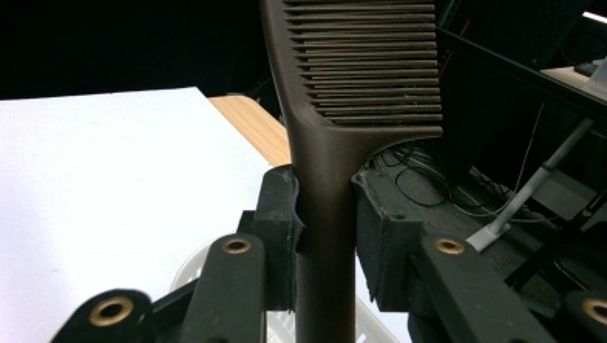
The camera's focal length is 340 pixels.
Q1. Let me know whether the surface at column 374, row 226 is farther from the camera than 50 mm.
A1. yep

Q2. Between the comb near column 332, row 144 and the surface at column 190, row 115, how much farther out is the latter in mm?
A2. Looks like 348 mm.

Q3. The surface at column 107, row 135 or the surface at column 518, row 217: which one is farther away from the camera?
A3. the surface at column 518, row 217

Q4. Estimate how far from the lens the surface at column 419, row 193 is. (Unit: mm)
A4. 1641 mm, roughly.

Q5. Estimate the distance from the camera to the surface at column 71, row 309. (Unit: mm)
A5. About 217 mm.

Q6. Is the surface at column 547, row 314 less than 100 mm away from where the picture was taken?
A6. yep

